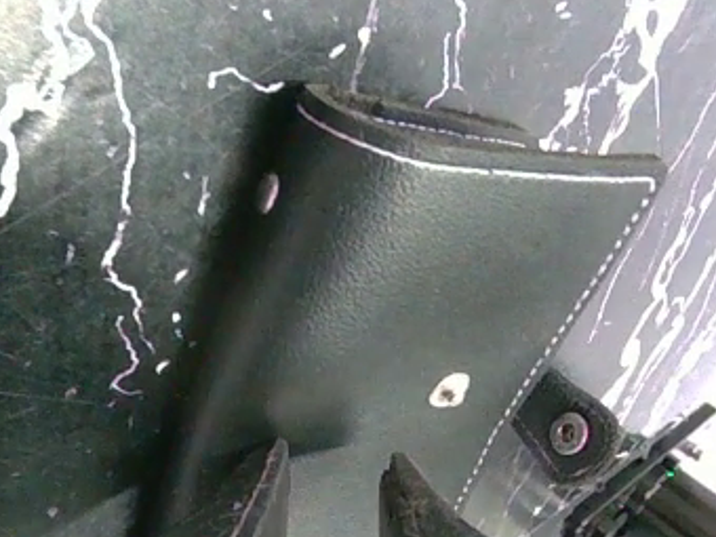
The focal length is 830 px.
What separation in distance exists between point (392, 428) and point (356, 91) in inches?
2.48

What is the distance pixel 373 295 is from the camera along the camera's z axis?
0.423 ft

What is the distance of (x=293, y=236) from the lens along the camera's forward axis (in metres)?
0.121

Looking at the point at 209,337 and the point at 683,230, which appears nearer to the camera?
the point at 209,337

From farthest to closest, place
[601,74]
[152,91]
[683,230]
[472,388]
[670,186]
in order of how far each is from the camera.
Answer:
1. [683,230]
2. [670,186]
3. [601,74]
4. [472,388]
5. [152,91]

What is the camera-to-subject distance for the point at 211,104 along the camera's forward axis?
0.364ft

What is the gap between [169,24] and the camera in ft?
0.327

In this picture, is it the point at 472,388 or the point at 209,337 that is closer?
the point at 209,337

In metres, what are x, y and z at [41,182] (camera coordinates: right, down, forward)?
(-0.037, -0.010, 0.097)

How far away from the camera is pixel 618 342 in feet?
1.036

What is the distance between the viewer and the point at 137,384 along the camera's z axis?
127mm

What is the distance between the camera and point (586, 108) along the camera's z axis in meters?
0.192

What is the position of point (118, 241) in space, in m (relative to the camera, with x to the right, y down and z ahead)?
(-0.032, -0.004, 0.110)

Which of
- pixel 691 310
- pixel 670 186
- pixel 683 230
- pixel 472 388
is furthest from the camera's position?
pixel 691 310

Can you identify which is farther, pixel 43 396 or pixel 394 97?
pixel 394 97

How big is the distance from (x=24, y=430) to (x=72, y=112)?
0.047m

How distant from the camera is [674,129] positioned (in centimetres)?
24.0

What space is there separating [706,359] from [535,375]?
0.342 metres

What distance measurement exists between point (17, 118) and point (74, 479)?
0.062 metres

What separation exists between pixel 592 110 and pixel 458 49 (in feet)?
0.204

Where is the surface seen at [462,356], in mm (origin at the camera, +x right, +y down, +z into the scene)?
(19, 16, 152)

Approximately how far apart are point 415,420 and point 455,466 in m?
0.026

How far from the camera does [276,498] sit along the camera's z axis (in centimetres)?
13.4
